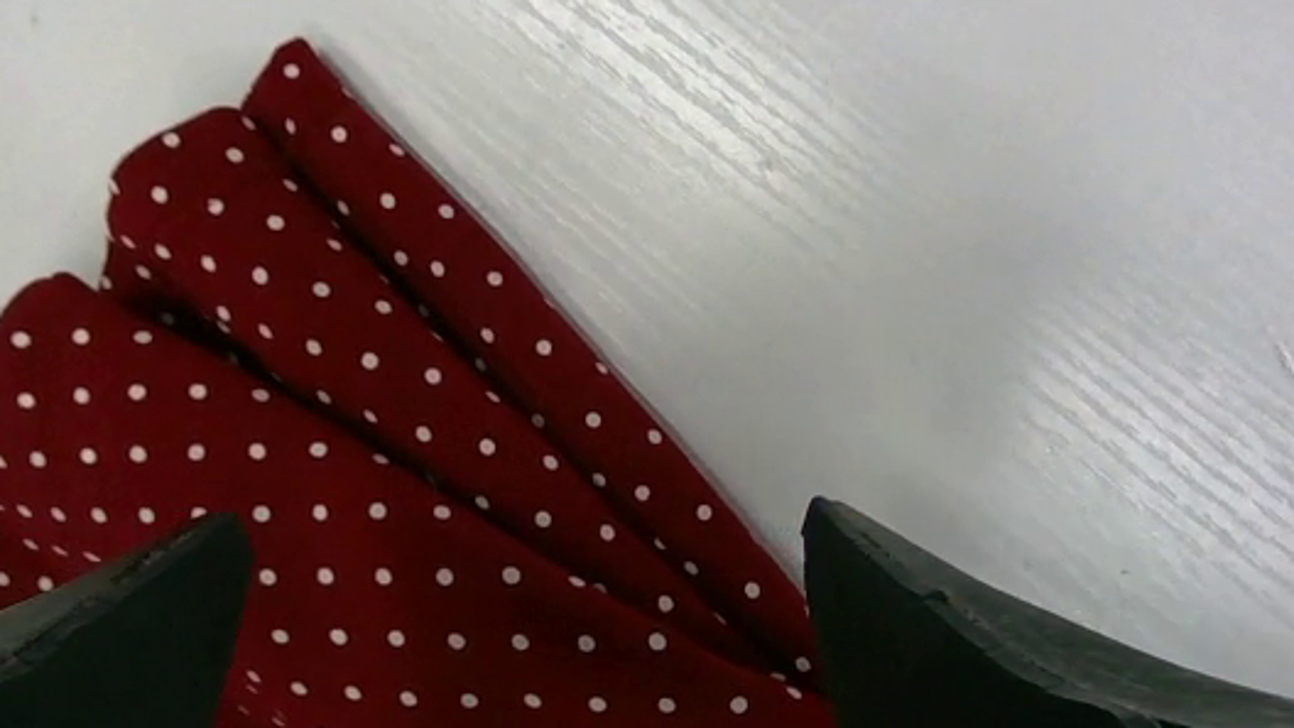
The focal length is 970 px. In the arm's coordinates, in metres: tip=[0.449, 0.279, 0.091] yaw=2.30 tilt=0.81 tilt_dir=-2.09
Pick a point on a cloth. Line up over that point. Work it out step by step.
Cloth: at (528, 724)
Spot straight below the gripper: (607, 470)
Gap right in the picture ≈ -0.014 m
Gap up in the picture ≈ -0.050 m
Picture right, in the arm's axes = (cos(yaw), sin(yaw)) = (cos(2.30), sin(2.30)) = (-0.666, 0.746)
Picture up, in the arm's axes = (-sin(yaw), cos(yaw)) = (-0.746, -0.666)
Move = gap right * picture right + gap up * picture up = -0.014 * (-0.666, 0.746) + (-0.050) * (-0.746, -0.666) = (0.047, 0.023) m
New position = tip + move = (0.449, 0.279) + (0.047, 0.023) = (0.496, 0.302) m
Distance to move = sqrt(0.047^2 + 0.023^2) = 0.052 m
Lined up before moving (within 0.02 m)? 0.052 >= 0.02, so no
